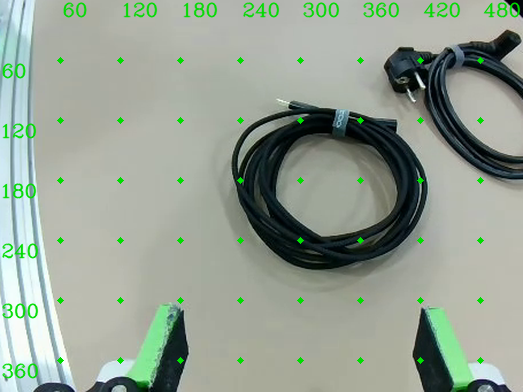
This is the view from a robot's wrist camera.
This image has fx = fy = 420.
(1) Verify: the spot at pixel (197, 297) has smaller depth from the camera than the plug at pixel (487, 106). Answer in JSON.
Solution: {"result": true}
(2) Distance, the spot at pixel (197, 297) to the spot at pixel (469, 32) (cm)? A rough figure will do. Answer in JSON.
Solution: {"result_cm": 41}
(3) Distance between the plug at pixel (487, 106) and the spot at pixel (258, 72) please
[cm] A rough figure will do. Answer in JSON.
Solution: {"result_cm": 23}
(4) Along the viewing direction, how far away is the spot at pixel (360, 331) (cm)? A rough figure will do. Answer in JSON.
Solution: {"result_cm": 27}
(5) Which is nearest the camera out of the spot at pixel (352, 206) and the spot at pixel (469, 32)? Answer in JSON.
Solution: {"result": "spot at pixel (352, 206)"}
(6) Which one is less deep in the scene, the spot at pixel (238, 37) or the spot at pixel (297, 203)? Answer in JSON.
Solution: {"result": "spot at pixel (297, 203)"}
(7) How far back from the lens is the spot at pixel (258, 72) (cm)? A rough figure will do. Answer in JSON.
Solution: {"result_cm": 38}
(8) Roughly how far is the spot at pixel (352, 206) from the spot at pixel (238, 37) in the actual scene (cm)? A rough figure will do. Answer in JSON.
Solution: {"result_cm": 22}
